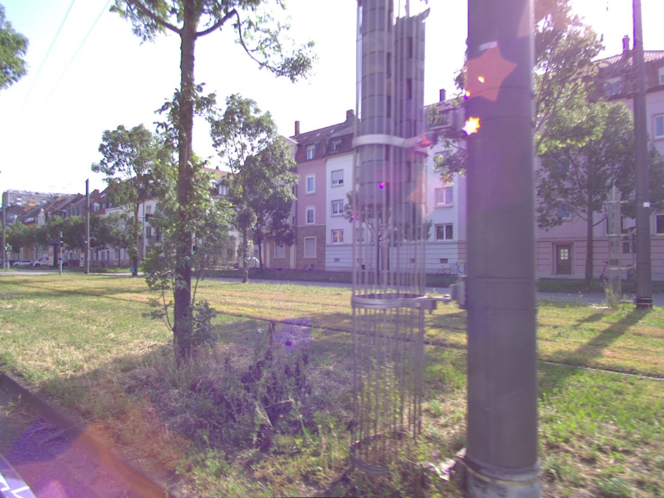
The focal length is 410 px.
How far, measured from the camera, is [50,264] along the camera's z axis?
7088 cm

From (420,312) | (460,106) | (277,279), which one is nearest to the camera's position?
(460,106)

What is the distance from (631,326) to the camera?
25.5 ft

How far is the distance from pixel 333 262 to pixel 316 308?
1322 inches

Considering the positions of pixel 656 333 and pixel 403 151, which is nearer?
pixel 403 151

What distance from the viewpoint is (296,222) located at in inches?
1877

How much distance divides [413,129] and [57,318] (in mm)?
9299

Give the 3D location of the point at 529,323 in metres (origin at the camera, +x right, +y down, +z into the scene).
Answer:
(3.81, 1.40, 8.18)

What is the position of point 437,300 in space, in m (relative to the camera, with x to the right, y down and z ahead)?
(3.21, 1.54, 12.84)

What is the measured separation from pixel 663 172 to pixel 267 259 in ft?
127

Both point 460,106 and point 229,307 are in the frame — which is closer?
point 460,106

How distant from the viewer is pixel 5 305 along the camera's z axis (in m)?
11.2

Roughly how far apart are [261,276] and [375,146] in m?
35.8

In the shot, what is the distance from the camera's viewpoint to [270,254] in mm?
50003

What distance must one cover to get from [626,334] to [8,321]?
11.7 meters

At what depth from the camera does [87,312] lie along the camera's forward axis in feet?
32.0

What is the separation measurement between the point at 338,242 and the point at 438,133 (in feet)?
137

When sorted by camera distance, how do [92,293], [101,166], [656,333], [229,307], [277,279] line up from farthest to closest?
[277,279], [101,166], [92,293], [229,307], [656,333]

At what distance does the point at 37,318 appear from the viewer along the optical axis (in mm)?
8806

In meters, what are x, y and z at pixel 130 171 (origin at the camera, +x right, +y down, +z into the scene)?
(-14.33, -5.37, 28.78)

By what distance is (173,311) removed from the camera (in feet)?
32.5

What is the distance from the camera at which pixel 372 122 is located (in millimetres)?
2371
